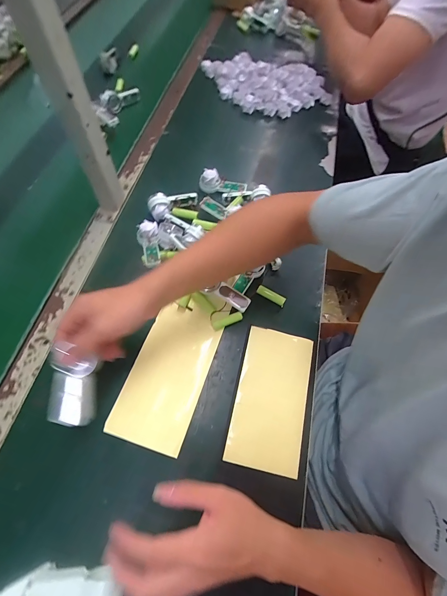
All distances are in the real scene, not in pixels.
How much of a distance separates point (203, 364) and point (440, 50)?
84.0 cm

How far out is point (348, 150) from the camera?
0.860m

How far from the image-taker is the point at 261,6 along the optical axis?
0.881 metres

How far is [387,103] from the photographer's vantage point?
2.515 ft

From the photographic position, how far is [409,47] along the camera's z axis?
62.1 cm

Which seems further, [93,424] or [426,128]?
[426,128]

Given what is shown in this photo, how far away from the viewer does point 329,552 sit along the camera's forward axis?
0.894 ft

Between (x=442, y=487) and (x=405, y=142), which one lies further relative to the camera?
(x=405, y=142)

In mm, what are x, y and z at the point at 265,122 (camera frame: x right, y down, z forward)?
(101, -413, 709)

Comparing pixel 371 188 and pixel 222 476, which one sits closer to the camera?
pixel 371 188

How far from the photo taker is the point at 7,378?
15.85 inches

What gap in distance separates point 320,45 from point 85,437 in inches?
42.18

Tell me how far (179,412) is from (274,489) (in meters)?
0.160

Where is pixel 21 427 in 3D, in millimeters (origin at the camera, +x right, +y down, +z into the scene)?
(-276, 178, 373)

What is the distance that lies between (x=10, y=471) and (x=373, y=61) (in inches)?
39.19

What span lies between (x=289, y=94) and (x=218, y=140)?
0.220 metres

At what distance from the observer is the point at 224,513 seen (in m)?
0.265

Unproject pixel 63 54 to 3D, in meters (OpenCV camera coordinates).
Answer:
(-0.191, -0.288, 0.366)

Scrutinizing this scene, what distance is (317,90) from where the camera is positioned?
75.8 centimetres

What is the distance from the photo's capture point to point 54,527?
0.319 m

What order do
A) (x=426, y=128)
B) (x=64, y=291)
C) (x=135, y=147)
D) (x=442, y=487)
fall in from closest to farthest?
(x=442, y=487) < (x=64, y=291) < (x=135, y=147) < (x=426, y=128)

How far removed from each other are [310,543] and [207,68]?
3.185 ft

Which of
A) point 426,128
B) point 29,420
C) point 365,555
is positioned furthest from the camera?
point 426,128
